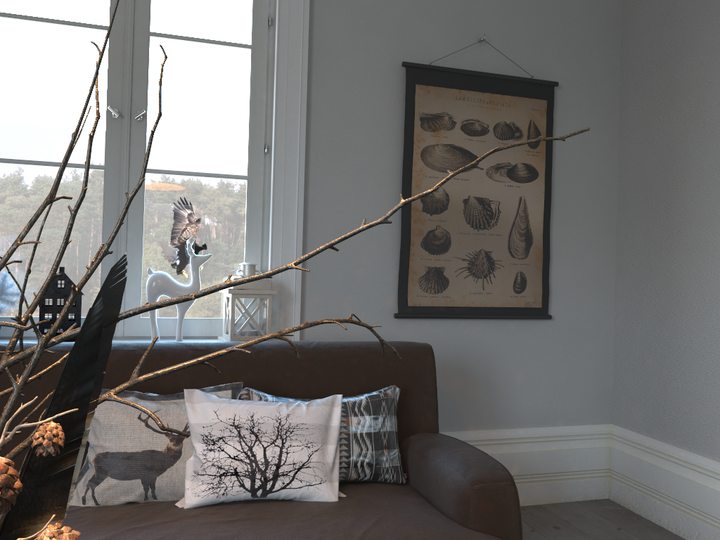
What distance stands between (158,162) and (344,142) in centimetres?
78

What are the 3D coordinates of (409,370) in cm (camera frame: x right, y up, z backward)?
(17, -36, -215)

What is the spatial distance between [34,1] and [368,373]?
6.30ft

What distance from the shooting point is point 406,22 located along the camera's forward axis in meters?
2.81

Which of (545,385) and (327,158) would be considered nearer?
(327,158)

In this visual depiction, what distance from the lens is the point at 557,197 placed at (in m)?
3.02

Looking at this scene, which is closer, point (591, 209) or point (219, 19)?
point (219, 19)

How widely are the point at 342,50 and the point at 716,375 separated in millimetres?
2064

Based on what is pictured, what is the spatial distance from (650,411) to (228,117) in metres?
2.30

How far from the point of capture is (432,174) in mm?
2795

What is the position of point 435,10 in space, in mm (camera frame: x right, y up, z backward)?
(345, 1168, -2847)

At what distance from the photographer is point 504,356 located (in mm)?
2939

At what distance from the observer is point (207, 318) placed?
2.59 meters

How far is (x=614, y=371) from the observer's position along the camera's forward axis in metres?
3.10

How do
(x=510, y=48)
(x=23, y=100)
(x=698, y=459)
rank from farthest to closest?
(x=510, y=48)
(x=698, y=459)
(x=23, y=100)

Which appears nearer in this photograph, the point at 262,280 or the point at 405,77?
the point at 262,280

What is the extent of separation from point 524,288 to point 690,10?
1405 mm

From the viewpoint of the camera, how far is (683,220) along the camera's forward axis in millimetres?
2709

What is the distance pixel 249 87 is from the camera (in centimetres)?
265

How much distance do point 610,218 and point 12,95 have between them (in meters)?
2.71

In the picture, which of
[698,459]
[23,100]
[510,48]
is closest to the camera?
[23,100]

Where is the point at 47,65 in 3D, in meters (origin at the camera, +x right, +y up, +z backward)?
(-1.22, 0.78, -2.43)

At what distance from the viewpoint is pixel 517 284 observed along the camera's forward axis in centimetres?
292
